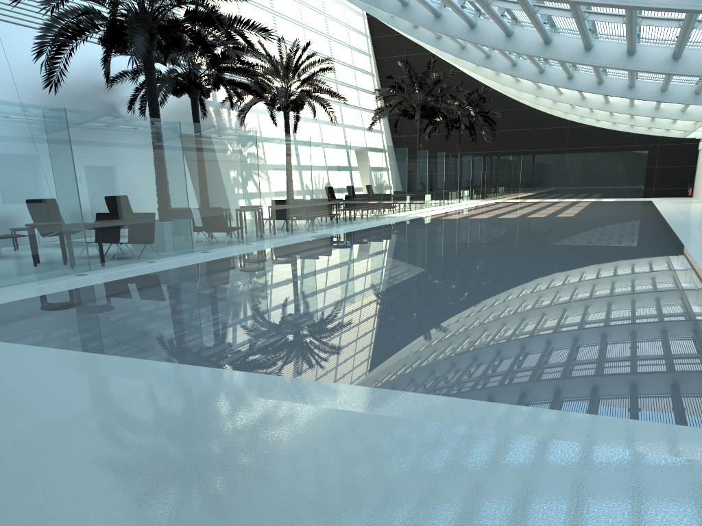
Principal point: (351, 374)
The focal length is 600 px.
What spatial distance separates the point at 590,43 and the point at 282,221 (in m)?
8.44

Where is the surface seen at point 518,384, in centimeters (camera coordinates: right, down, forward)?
(123, 8, 439)

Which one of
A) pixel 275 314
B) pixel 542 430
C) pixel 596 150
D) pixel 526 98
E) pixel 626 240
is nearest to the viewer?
pixel 542 430

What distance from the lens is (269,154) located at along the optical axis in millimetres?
15257

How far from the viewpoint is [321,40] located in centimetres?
3298

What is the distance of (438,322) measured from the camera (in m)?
6.35

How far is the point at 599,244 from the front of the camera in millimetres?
13112

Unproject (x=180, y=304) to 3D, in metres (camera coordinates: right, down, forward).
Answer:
(-2.18, -0.89, 7.64)

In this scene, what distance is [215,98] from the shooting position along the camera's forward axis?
23866 mm

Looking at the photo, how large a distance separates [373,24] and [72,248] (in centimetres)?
3664

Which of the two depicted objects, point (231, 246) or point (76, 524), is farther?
point (231, 246)

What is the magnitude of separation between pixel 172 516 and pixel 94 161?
9.52m

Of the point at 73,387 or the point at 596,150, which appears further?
the point at 596,150

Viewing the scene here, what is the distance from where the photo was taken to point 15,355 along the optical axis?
5.41m

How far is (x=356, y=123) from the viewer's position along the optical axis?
36020 millimetres

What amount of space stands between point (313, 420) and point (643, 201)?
34.2 m

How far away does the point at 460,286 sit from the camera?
27.6 ft

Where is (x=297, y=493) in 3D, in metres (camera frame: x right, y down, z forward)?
(-0.25, 0.57, 2.84)

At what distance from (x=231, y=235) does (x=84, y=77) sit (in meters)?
8.73

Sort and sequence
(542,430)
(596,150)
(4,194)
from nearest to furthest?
(542,430), (4,194), (596,150)

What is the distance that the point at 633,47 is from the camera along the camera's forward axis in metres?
13.0

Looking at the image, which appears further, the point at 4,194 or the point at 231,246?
the point at 231,246

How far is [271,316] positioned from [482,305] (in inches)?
98.3
